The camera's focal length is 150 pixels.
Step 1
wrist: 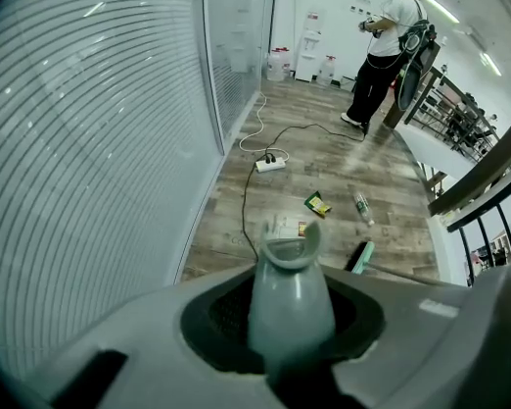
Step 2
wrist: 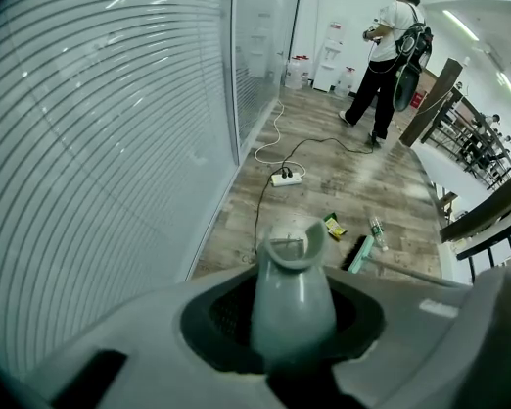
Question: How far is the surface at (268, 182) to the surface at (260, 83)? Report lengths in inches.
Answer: It's about 33.1 inches.

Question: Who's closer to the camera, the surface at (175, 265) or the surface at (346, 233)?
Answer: The surface at (175, 265), I think.

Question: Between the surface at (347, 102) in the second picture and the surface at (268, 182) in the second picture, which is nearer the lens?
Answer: Should be the surface at (268, 182) in the second picture.

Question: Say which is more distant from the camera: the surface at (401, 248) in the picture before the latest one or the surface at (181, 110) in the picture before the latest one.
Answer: That's the surface at (401, 248) in the picture before the latest one.

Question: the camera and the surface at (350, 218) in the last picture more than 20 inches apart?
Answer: yep

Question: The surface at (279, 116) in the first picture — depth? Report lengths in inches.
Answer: Maybe 57.0 inches.

